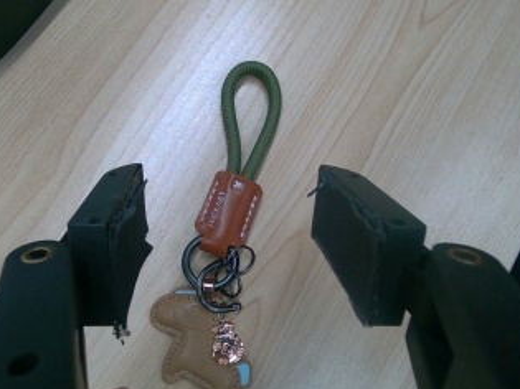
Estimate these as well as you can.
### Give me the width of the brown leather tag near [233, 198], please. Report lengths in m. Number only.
0.025

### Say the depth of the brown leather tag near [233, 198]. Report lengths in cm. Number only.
17.4

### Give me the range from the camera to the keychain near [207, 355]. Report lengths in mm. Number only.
166

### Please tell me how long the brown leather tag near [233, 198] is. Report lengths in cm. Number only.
3.9

